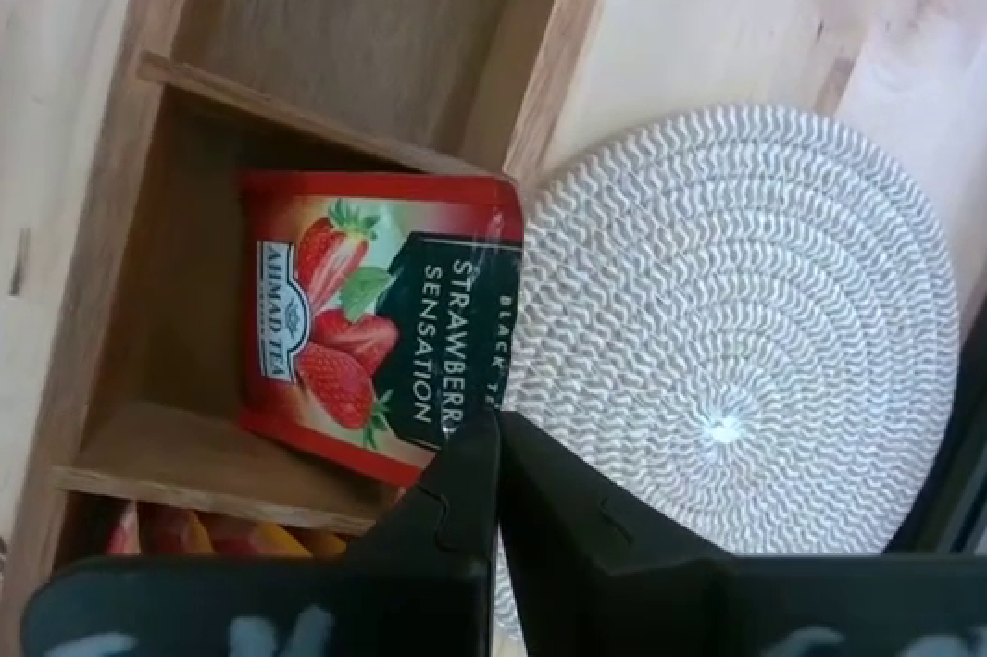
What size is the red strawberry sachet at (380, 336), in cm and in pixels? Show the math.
Physical size ≈ 6.1 cm
Edges: (380, 174), (380, 478)
Size in pixels = 478 - 174 = 304 px
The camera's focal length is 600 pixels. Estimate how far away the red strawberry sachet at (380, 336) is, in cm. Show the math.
Distance = focal length × physical size / size in pixels = 600 × 6.1 / 304 = 12.0 cm
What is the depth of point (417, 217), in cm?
11.2
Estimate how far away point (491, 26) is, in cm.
15.2
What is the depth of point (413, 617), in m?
0.037
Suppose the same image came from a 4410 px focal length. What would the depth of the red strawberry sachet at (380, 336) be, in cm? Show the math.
Distance = focal length × physical size / size in pixels = 4410 × 6.1 / 304 = 88.5 cm
